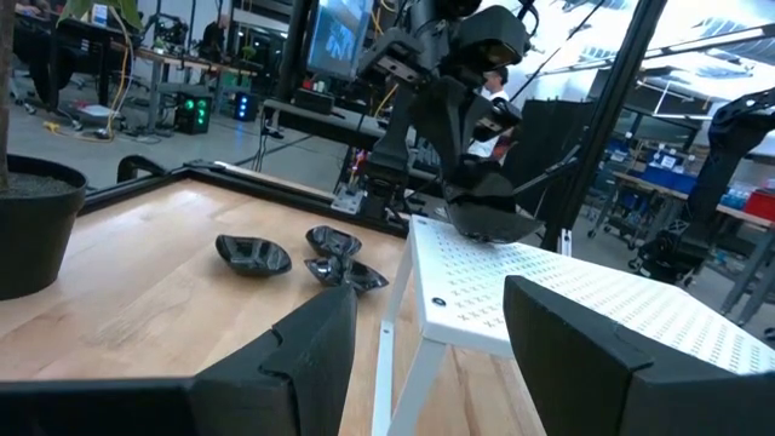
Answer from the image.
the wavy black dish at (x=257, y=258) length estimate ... 0.082 m.
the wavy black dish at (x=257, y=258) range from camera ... 0.471 m.
